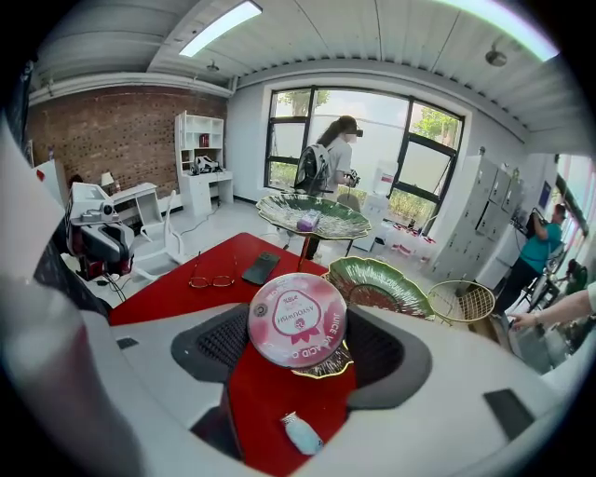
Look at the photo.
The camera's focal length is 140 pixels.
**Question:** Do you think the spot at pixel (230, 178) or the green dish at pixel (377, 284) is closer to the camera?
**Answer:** Closer: the green dish at pixel (377, 284)

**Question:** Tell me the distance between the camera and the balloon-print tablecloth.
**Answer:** I can't answer that: there isn't a balloon-print tablecloth in the photo.

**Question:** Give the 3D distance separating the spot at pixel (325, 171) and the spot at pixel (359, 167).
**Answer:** approx 168.3 cm

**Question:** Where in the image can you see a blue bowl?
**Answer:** I don't see any blue bowl in this image.

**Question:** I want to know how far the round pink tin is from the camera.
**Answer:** About 8.1 cm from the camera.

